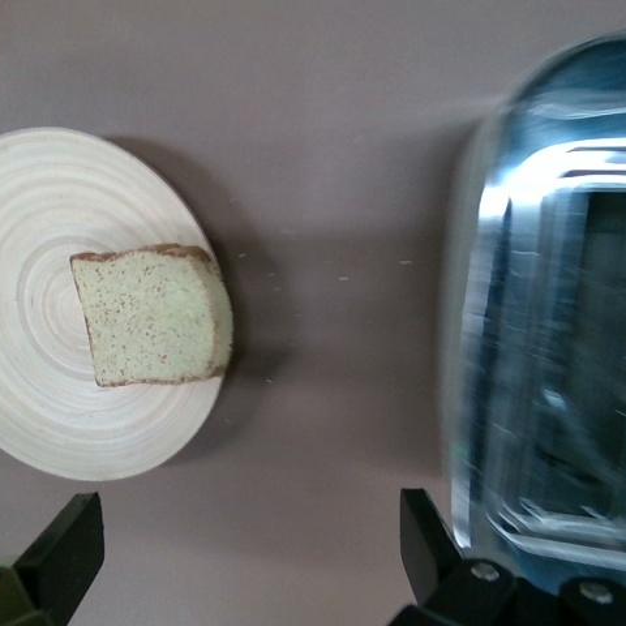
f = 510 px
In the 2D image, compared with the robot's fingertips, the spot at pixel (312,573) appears lower.
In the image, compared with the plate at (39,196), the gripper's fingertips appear lower.
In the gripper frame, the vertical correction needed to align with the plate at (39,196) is 129 millimetres up.
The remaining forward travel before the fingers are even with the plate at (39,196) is 277 millimetres.
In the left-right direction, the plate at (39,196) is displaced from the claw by 193 millimetres to the left.
